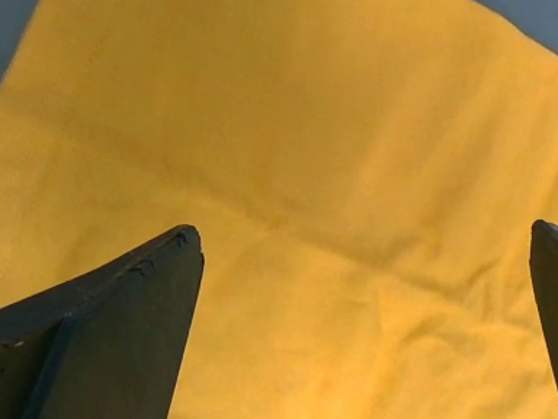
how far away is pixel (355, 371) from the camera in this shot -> 21.7 cm
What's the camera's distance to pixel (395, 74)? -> 19.6 cm
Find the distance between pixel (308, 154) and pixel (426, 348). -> 8.9 cm
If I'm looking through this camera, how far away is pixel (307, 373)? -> 21.4 cm
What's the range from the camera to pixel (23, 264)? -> 19.3 cm
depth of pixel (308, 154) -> 19.8 cm
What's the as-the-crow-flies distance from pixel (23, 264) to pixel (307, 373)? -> 10.3 cm
